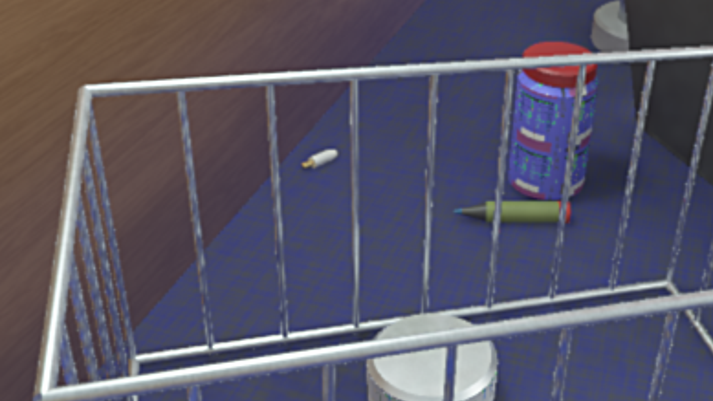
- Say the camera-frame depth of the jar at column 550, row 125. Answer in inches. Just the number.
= 30.2
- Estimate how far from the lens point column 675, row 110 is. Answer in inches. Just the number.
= 33.0
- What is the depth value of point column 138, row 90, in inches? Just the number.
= 21.5
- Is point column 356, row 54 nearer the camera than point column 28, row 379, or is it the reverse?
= point column 28, row 379
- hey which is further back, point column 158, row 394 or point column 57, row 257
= point column 158, row 394
